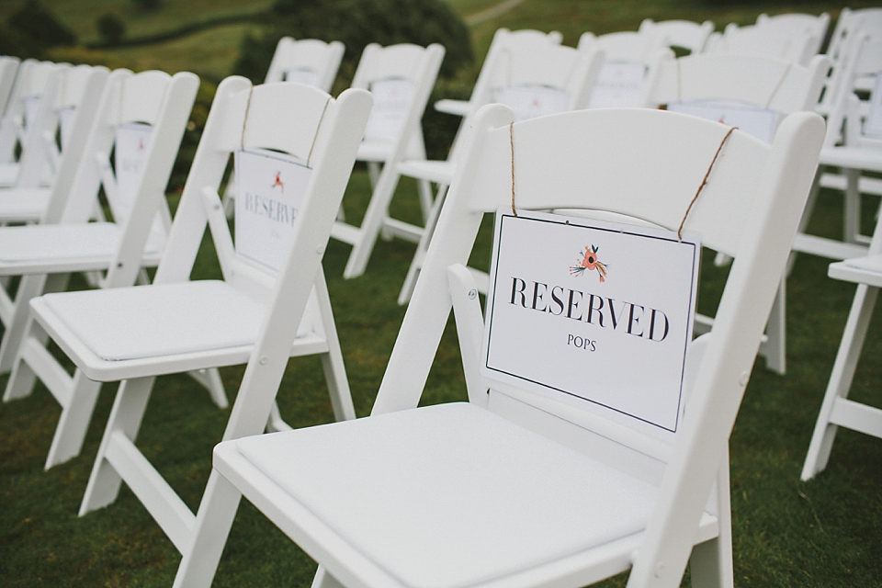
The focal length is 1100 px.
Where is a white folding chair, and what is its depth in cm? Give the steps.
Location: (231, 300)
Endpoints: (84, 514), (326, 95)
Size in the image = √((326 − 84)² + (514 − 95)²) = 484 px
Actual size ≈ 84.6 cm
Depth = focal length × actual size ÷ size in the image = 1100 × 84.6 ÷ 484 = 192.3 cm
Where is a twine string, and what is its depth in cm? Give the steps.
Location: (704, 181)
Endpoints: (677, 240), (730, 127)
Size in the image = √((730 − 677)² + (240 − 127)²) = 125 px
Actual size ≈ 15.7 cm
Depth = focal length × actual size ÷ size in the image = 1100 × 15.7 ÷ 125 = 138.2 cm
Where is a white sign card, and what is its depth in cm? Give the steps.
Location: (592, 314)
Endpoints: (494, 241), (682, 384)
Size in the image = √((682 − 494)² + (384 − 241)²) = 236 px
Actual size ≈ 31.7 cm
Depth = focal length × actual size ÷ size in the image = 1100 × 31.7 ÷ 236 = 147.8 cm
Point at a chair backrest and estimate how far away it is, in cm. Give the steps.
Location: (250, 134)
Endpoints: (173, 280), (319, 90)
Size in the image = √((319 − 173)² + (280 − 90)²) = 240 px
Actual size ≈ 44.8 cm
Depth = focal length × actual size ÷ size in the image = 1100 × 44.8 ÷ 240 = 205.3 cm
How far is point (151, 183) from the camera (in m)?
2.28
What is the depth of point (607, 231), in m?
1.45
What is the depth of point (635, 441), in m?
1.47
